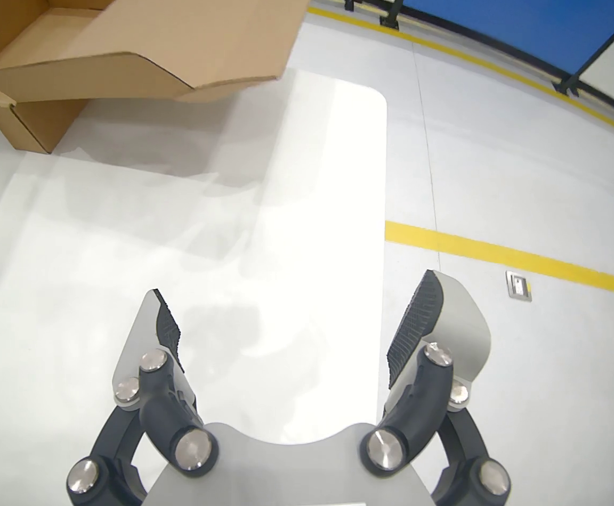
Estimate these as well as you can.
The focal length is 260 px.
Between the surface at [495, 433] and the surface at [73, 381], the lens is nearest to the surface at [73, 381].
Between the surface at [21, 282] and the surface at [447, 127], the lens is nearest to the surface at [21, 282].
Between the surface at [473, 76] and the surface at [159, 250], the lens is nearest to the surface at [159, 250].
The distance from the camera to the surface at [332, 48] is 121 centimetres.
